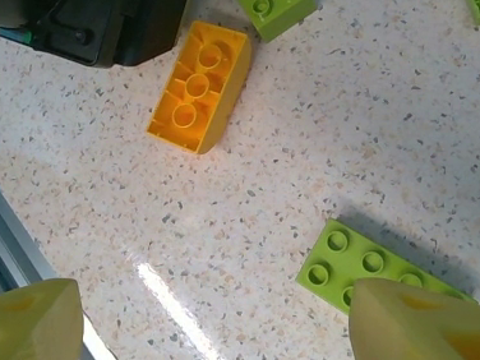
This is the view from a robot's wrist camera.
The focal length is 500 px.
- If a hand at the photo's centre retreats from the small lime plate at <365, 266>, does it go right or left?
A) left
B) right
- A
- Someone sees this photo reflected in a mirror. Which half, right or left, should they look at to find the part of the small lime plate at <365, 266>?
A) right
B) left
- B
